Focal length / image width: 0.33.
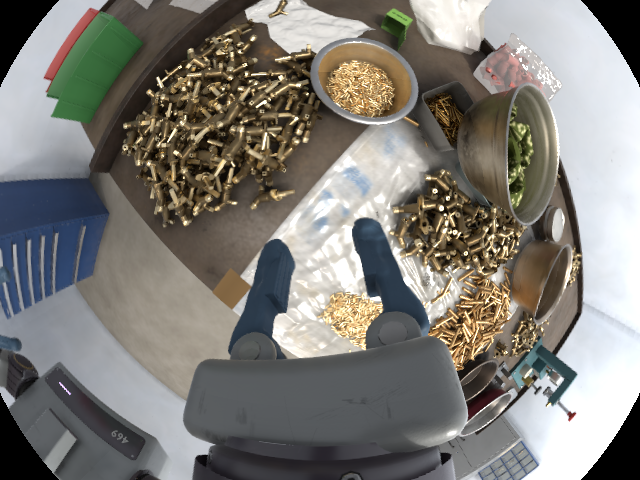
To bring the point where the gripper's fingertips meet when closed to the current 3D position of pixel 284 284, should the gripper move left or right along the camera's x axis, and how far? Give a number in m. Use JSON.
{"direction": "left", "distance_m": 0.019}

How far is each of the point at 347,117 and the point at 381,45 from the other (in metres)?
0.143

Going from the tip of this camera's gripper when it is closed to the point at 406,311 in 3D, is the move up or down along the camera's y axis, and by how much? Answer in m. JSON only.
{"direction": "down", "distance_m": 0.021}

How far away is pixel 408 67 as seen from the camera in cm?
21.7

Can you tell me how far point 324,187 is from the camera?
0.958 feet

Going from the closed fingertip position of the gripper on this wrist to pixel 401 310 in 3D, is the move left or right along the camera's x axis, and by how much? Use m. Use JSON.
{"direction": "right", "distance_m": 0.027}

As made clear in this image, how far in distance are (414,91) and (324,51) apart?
135 millimetres

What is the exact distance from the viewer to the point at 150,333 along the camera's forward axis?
1.179 m

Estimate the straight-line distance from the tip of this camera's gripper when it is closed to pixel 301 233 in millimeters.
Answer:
186

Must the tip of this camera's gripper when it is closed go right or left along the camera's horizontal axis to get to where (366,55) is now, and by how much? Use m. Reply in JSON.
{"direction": "right", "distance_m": 0.069}

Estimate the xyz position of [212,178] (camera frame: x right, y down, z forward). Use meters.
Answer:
(-0.146, -0.084, 0.258)

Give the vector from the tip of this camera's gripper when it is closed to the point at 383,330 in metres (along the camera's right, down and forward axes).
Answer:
(0.019, 0.025, -0.062)

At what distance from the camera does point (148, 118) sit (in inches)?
8.06

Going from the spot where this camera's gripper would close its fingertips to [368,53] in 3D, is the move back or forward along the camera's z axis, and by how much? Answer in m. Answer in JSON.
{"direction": "forward", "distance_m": 0.105}

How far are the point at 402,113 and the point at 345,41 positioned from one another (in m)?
0.136

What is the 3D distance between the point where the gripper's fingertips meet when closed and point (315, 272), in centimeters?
19.9

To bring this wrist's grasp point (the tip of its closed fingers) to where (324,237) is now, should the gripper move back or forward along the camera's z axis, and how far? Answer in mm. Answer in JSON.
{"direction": "forward", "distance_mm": 183}

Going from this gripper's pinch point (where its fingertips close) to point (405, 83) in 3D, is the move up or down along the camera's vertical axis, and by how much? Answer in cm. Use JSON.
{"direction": "up", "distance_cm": 22.9}

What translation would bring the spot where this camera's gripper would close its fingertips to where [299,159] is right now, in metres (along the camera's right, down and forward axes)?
(-0.030, -0.117, 0.163)

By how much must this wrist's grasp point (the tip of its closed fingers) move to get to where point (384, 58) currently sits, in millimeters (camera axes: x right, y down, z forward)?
(95, -273, 104)
